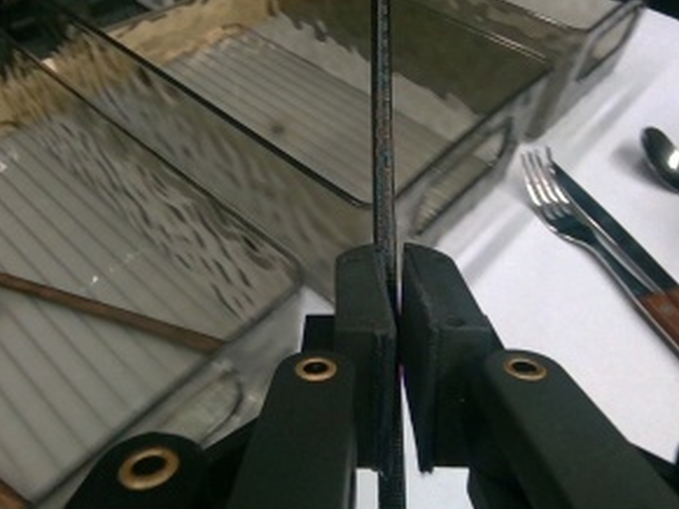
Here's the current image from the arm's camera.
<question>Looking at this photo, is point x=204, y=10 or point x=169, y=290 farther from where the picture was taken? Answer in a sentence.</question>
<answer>It would be point x=204, y=10.</answer>
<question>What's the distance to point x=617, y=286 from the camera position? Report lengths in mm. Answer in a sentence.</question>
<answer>I'd estimate 267 millimeters.</answer>
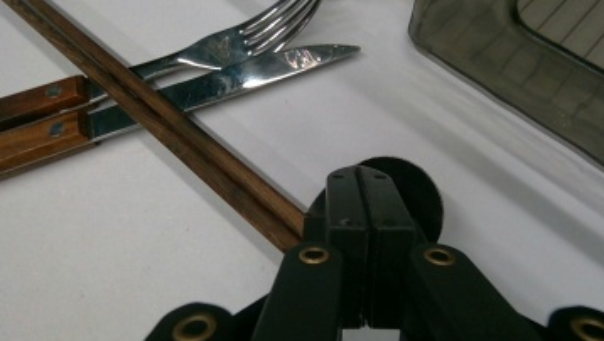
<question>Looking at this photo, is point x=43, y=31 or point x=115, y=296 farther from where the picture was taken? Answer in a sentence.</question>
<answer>It would be point x=43, y=31.</answer>
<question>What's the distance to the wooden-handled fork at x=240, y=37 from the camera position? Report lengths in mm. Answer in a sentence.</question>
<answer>I'd estimate 153 millimeters.</answer>
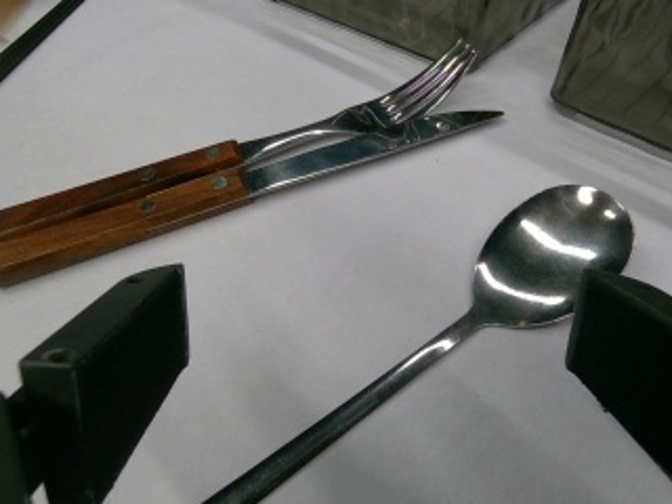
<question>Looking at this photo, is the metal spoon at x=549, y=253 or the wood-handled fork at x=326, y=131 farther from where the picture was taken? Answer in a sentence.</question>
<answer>It would be the wood-handled fork.</answer>
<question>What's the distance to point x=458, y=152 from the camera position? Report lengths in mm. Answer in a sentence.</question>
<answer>I'd estimate 180 millimeters.</answer>
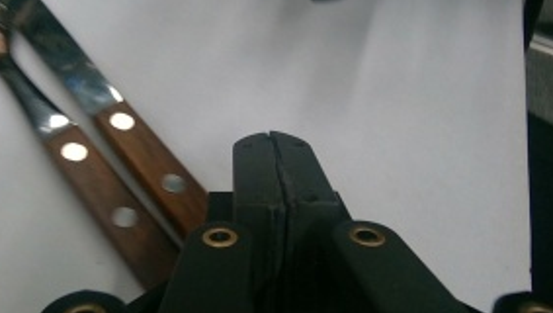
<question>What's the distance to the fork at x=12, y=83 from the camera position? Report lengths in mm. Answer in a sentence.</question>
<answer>I'd estimate 135 millimeters.</answer>
